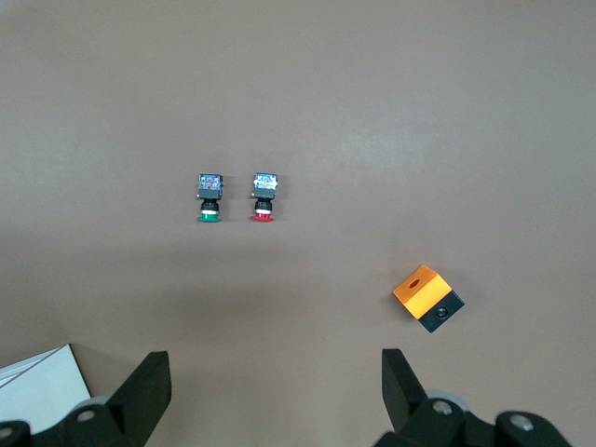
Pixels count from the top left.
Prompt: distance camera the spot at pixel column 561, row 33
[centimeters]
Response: about 58.0 cm

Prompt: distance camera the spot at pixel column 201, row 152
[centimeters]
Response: about 61.1 cm

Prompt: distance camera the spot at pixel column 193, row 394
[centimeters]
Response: about 65.9 cm

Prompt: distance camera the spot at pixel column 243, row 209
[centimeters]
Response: about 62.1 cm

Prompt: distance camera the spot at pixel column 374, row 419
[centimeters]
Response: about 66.2 cm

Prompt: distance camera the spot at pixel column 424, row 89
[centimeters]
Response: about 59.4 cm

